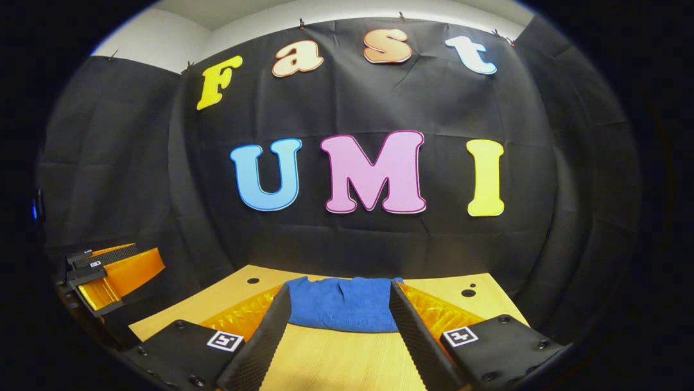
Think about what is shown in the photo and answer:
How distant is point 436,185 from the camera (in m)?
0.653

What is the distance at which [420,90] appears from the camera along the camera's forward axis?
2.061 feet

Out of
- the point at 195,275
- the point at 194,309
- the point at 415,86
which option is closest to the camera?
the point at 194,309

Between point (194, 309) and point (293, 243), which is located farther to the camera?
point (293, 243)

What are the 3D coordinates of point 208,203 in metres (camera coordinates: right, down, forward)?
(-0.652, 0.038, 0.818)

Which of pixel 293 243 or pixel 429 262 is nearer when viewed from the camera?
pixel 429 262

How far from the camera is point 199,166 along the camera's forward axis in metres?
0.787

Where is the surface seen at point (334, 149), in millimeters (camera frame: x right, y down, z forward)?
(-41, -182, 704)

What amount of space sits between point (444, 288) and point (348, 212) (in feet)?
1.606

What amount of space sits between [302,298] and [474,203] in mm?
707

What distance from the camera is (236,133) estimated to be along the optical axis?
0.745 m

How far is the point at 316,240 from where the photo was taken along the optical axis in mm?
776

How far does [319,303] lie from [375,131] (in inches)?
26.69

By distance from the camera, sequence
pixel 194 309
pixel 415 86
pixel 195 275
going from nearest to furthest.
pixel 194 309 → pixel 415 86 → pixel 195 275

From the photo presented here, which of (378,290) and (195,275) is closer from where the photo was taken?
(378,290)

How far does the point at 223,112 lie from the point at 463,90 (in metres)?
1.008

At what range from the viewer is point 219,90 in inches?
27.57

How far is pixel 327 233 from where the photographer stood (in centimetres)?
76.1

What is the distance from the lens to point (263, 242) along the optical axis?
2.694 feet

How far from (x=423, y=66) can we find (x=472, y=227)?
0.713 m

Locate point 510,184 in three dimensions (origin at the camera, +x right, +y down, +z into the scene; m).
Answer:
(0.622, -0.054, 0.596)

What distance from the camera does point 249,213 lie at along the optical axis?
2.627 feet

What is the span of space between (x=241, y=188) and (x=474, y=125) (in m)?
0.951
